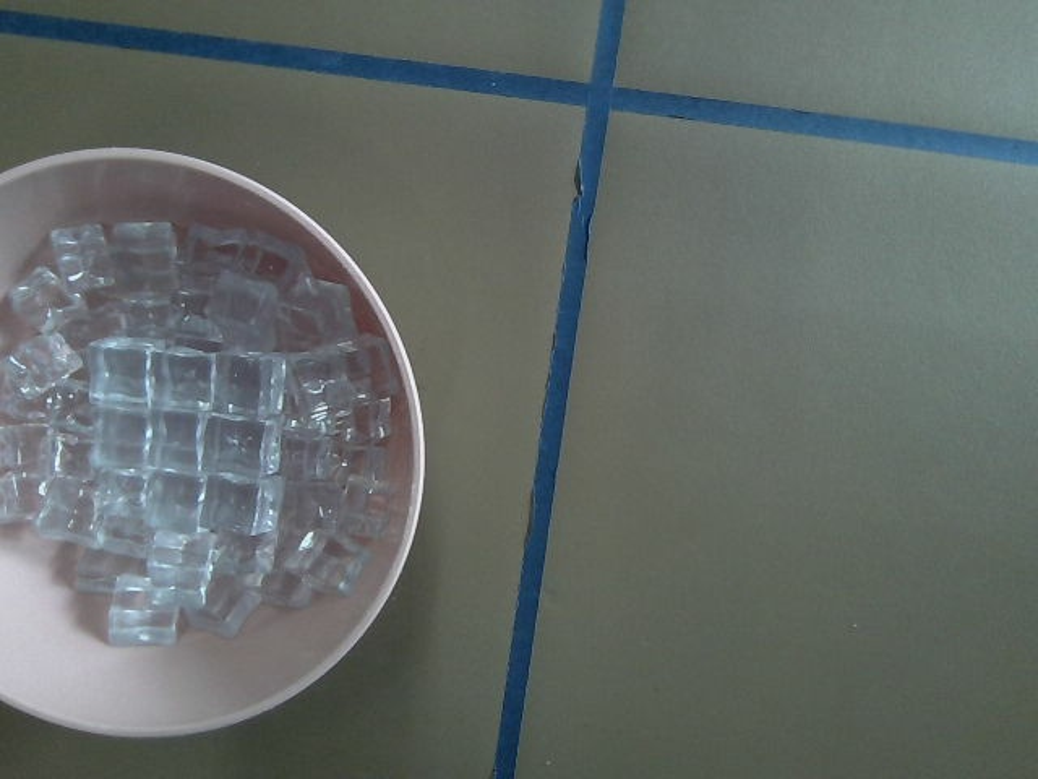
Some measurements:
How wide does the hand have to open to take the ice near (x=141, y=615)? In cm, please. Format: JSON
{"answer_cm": 2.7}
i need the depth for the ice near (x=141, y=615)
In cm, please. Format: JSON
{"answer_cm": 30.3}
